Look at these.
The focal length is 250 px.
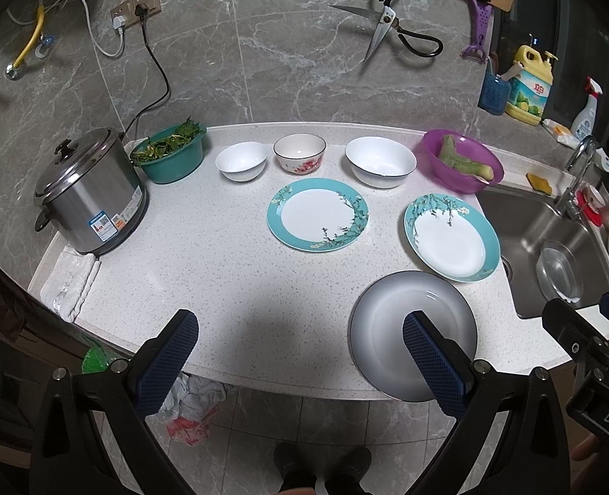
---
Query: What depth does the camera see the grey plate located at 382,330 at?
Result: ~35.1 cm.
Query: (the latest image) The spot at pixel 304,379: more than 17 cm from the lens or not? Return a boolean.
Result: True
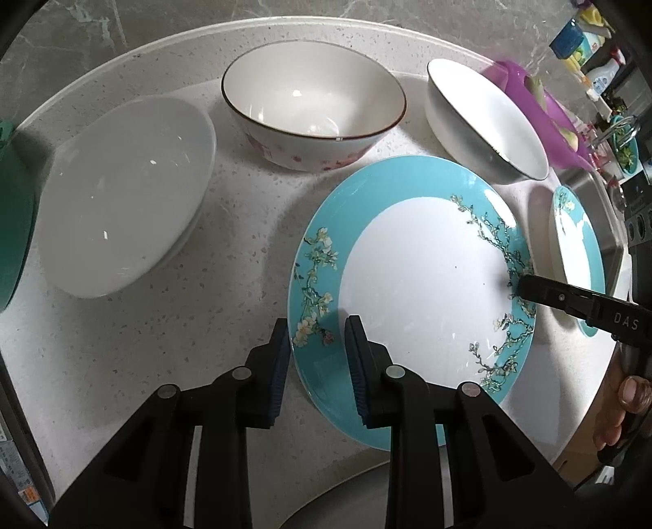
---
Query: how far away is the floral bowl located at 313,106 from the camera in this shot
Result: ~19.3 cm.
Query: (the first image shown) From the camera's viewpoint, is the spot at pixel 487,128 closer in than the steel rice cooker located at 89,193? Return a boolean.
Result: False
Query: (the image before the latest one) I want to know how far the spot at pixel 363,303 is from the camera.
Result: ~37.6 cm.
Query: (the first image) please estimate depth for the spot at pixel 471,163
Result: ~48.2 cm.
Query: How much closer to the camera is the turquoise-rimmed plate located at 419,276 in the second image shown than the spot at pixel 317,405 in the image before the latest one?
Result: 84.0 cm.
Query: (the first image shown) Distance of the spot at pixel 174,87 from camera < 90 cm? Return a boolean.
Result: True
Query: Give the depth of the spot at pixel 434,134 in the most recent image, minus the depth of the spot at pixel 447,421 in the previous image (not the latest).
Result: -62.8 cm.
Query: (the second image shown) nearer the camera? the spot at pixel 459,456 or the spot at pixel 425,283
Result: The spot at pixel 459,456.
